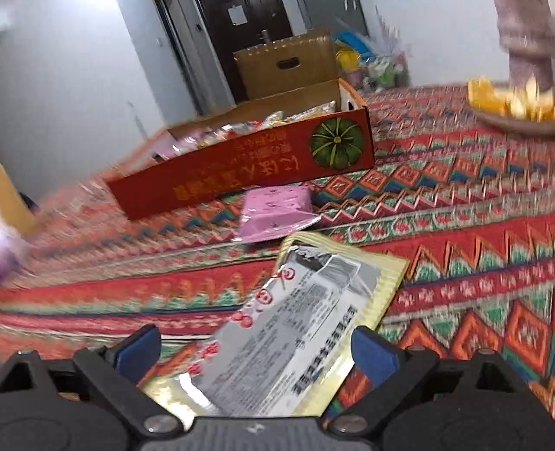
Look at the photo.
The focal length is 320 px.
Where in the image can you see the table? (494, 244)
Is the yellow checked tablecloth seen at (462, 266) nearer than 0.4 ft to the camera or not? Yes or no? I can't answer that: there isn't a yellow checked tablecloth in the photo.
